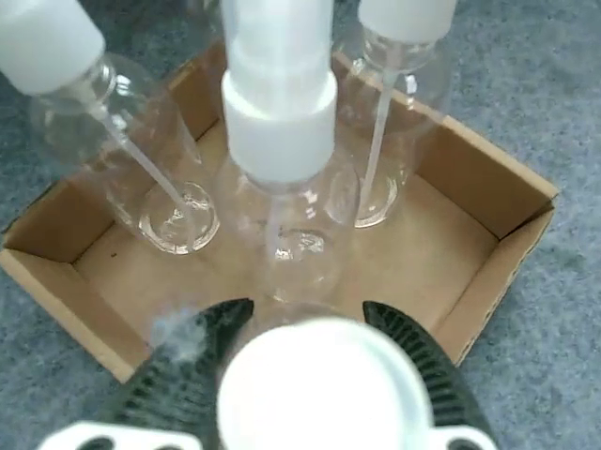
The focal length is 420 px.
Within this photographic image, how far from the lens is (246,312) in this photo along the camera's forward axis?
110 mm

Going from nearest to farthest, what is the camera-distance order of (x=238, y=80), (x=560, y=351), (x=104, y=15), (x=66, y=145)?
(x=238, y=80) → (x=66, y=145) → (x=560, y=351) → (x=104, y=15)

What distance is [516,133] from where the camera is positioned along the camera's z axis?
22.0 cm

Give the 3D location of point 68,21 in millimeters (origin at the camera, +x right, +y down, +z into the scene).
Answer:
(-52, -43, 90)

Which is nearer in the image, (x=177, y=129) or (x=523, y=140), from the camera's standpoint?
(x=177, y=129)

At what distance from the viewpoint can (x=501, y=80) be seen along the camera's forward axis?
0.231 meters

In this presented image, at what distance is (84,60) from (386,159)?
92 mm

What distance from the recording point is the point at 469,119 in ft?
0.731

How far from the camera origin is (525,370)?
181 mm

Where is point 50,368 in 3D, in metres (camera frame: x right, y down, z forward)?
(-0.110, 0.061, 0.179)

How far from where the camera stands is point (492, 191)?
180 millimetres

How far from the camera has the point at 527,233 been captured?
0.560 feet

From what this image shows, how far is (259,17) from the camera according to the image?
0.217 feet

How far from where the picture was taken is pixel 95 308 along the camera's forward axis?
169 millimetres

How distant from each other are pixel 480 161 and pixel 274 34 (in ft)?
0.425

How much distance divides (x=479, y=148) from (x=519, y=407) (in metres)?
0.108

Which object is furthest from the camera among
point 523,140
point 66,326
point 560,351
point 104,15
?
point 104,15

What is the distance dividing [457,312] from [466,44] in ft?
0.505

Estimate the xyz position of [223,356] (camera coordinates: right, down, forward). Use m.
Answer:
(-0.020, 0.030, 0.098)

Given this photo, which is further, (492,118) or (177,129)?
(492,118)

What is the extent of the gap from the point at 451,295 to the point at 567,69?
147mm
